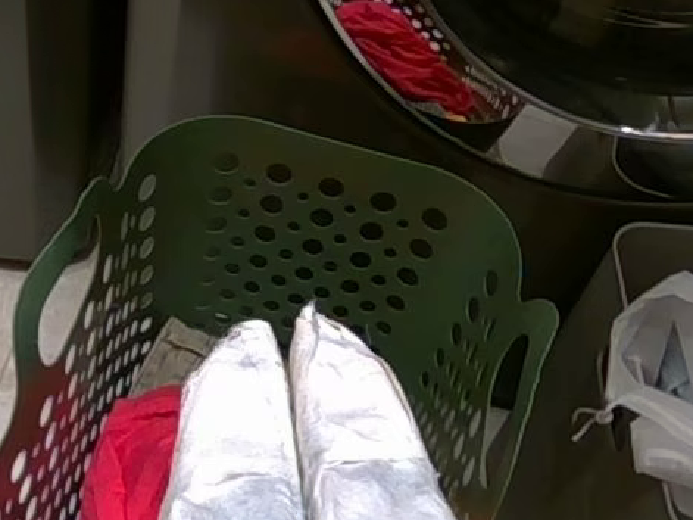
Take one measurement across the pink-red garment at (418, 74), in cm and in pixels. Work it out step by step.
Physical size ~ 10.6 cm
Opposite edges: (354, 2), (455, 116)
Size in the image = sqrt((455 - 354)**2 + (116 - 2)**2) = 152 px
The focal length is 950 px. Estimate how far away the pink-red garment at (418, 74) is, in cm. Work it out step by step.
Depth = focal length * physical size / size in the image = 950 * 10.6 / 152 = 66.2 cm
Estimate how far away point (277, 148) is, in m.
0.687
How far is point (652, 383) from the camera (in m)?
0.608
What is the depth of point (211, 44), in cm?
67.7
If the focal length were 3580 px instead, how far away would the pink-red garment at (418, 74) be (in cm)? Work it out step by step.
Depth = focal length * physical size / size in the image = 3580 * 10.6 / 152 = 249.7 cm
